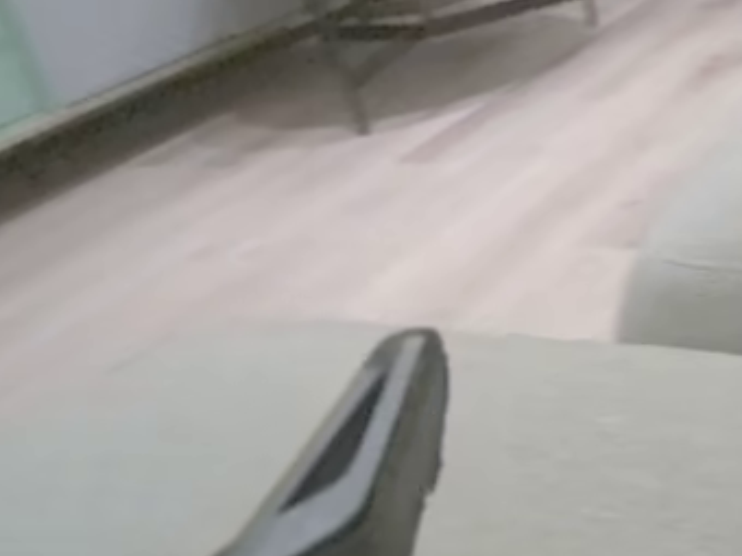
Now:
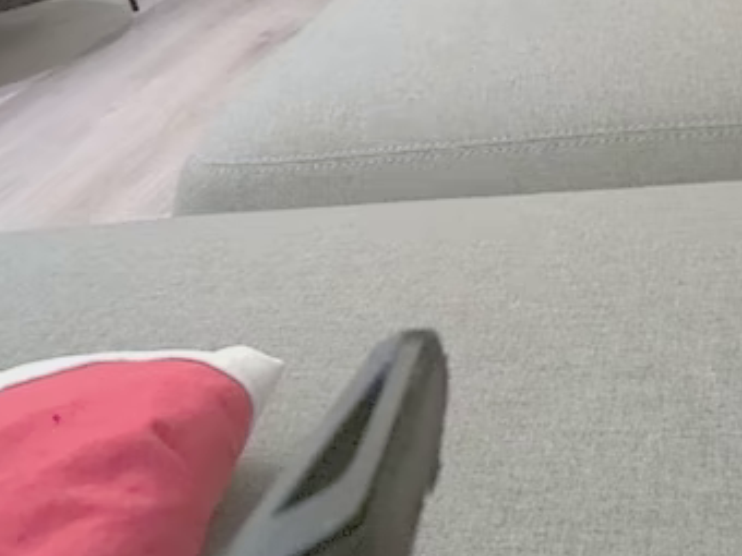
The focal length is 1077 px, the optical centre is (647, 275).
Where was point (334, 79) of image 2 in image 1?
out of view
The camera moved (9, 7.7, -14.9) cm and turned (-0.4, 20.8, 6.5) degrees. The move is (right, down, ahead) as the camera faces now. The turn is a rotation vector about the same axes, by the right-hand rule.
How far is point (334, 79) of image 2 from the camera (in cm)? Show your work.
Match in image 1: out of view, so can't triangulate
Depth: about 78.5 cm
